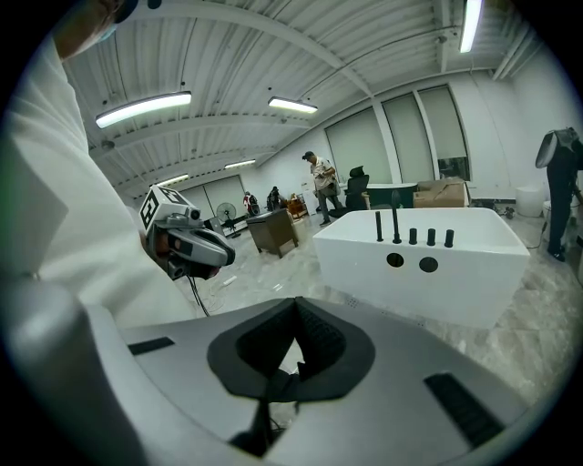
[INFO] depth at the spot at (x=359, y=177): 2.18 m
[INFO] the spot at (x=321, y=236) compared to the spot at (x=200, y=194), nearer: the spot at (x=321, y=236)
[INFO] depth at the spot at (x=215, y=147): 3.16 m
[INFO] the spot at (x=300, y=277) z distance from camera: 1.67 m
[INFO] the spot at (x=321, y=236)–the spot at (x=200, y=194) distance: 5.35 m
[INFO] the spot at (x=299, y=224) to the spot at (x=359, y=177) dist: 1.40 m
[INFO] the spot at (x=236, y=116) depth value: 2.16 m
